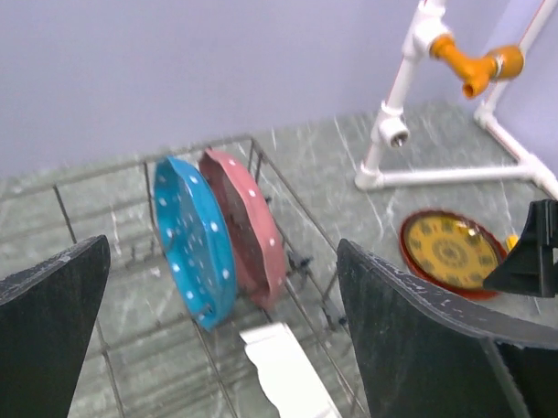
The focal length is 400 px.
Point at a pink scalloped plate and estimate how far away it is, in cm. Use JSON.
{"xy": [257, 243], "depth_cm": 38.1}
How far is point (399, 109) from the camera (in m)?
0.590
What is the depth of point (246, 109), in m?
0.773
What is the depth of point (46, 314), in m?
0.101
